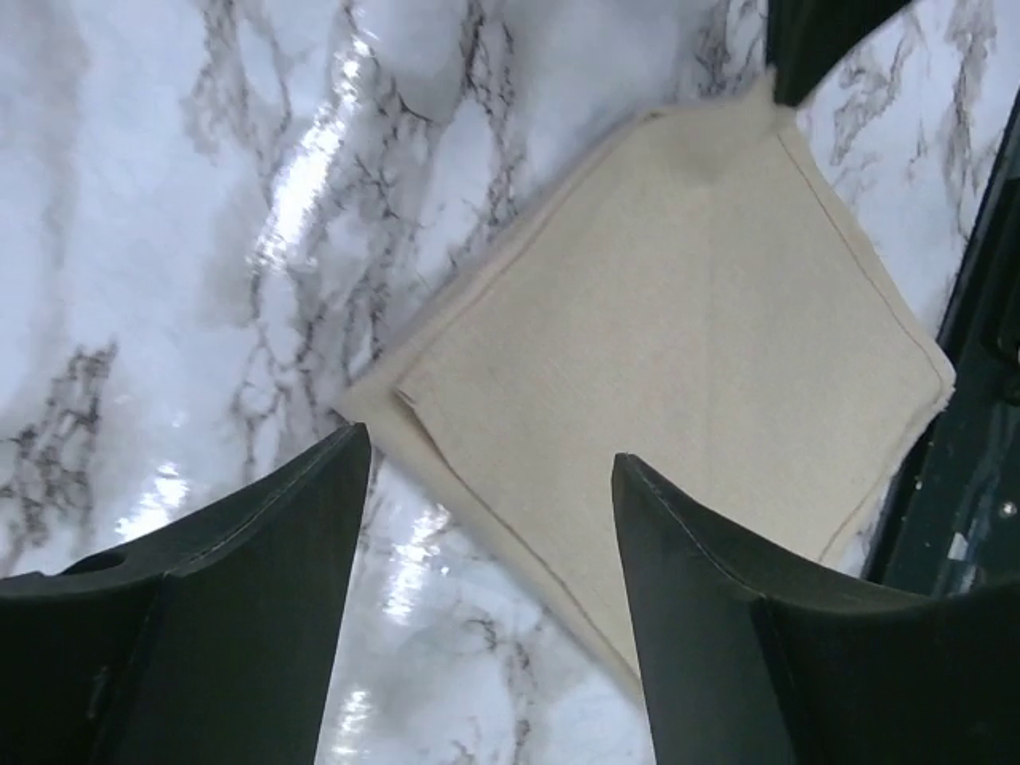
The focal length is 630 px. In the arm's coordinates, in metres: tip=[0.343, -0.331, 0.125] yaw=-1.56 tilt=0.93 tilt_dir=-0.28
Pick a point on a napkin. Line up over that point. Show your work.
Napkin: at (684, 351)
Going straight down, the gripper lands at: (403, 438)
Gap right in the image: about 0.133 m
Gap up in the image: about 0.038 m
Image right, in the arm's axes = (cos(yaw), sin(yaw)) = (cos(-1.56), sin(-1.56)) = (0.011, -1.000)
Image up, in the arm's axes = (-sin(yaw), cos(yaw)) = (1.000, 0.011)
Move = gap right * image right + gap up * image up = 0.133 * (0.011, -1.000) + 0.038 * (1.000, 0.011) = (0.039, -0.133) m
Goal = tip + move = (0.343, -0.331) + (0.039, -0.133) = (0.382, -0.464) m
Length of the move = sqrt(0.039^2 + (-0.133)^2) = 0.139 m
Lined up to begin with (within 0.02 m)? 0.139 >= 0.02, so no
